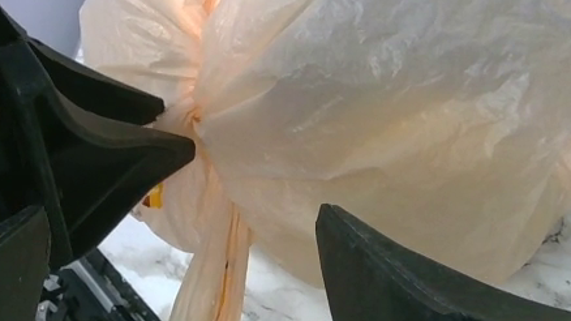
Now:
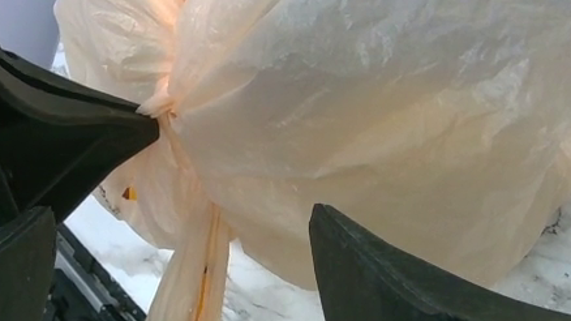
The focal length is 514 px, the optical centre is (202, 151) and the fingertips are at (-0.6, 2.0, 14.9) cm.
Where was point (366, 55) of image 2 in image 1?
[378, 67]
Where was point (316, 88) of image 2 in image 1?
[330, 96]
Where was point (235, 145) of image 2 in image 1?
[254, 148]
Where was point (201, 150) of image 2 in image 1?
[223, 153]
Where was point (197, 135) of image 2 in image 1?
[220, 139]
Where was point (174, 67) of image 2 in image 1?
[199, 73]
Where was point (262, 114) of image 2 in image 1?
[280, 119]
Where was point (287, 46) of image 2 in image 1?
[305, 57]
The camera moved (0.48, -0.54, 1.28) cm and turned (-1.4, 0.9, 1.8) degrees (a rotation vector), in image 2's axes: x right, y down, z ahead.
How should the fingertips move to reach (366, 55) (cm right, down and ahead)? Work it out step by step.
Same point in image 1: (378, 67)
Lens distortion: small
Without the rotation = (378, 67) rotated by (1.4, -0.9, -1.8) degrees = (367, 49)
Disparity in y = 49 - 55 = -6 px, too small to triangulate
Depth by eye ≈ 16.0 cm
Right of the camera = (x - centre x) * depth / focal length = (366 - 202) * 16.0 / 514 = 5.1 cm
Down from the camera = (y - centre y) * depth / focal length = (55 - 151) * 16.0 / 514 = -3.0 cm
From the fingertips = (right, down, depth) - fingertips = (5.1, -3.0, 16.0) - (-0.6, 2.0, 14.9) = (5.7, -5.0, 1.1) cm
Would closing now pinch that exact spot? no
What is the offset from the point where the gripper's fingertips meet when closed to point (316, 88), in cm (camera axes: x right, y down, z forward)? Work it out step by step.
Same point in image 1: (330, 96)
Lens distortion: small
Without the rotation = (330, 96) rotated by (1.4, -0.9, -1.8) degrees = (320, 80)
Disparity in y = 80 - 88 = -8 px, too small to triangulate
Depth by eye ≈ 16.7 cm
Right of the camera = (x - centre x) * depth / focal length = (316 - 202) * 16.7 / 514 = 3.7 cm
Down from the camera = (y - centre y) * depth / focal length = (88 - 151) * 16.7 / 514 = -2.0 cm
From the fingertips = (right, down, depth) - fingertips = (3.7, -2.0, 16.7) - (-0.6, 2.0, 14.9) = (4.3, -4.0, 1.8) cm
Would closing now pinch that exact spot? no
